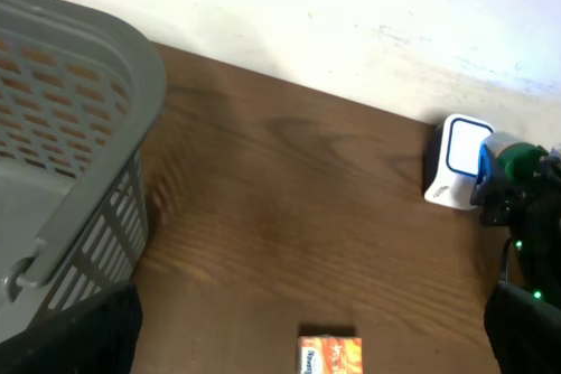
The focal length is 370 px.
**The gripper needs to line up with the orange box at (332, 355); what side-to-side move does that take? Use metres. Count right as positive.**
+0.024

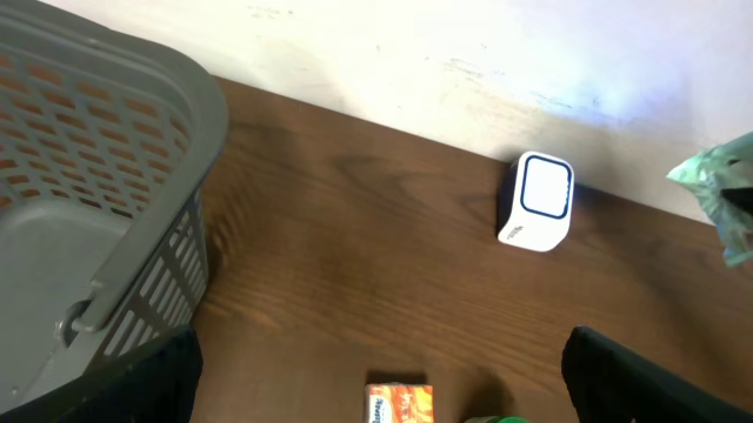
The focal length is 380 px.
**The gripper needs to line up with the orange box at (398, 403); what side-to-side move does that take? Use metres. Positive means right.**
+0.020

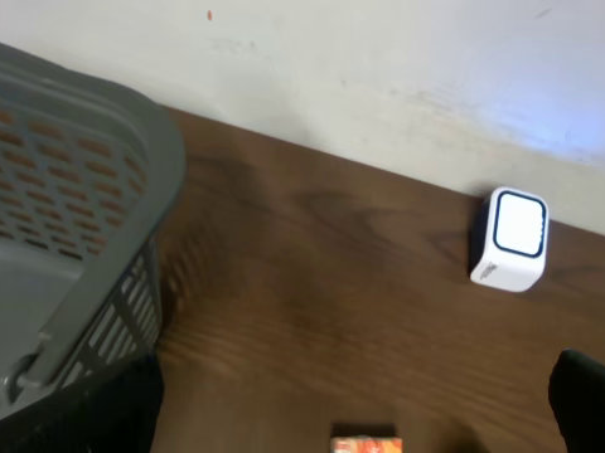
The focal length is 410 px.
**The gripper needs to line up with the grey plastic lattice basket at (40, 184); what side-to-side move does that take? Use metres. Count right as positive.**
-0.277

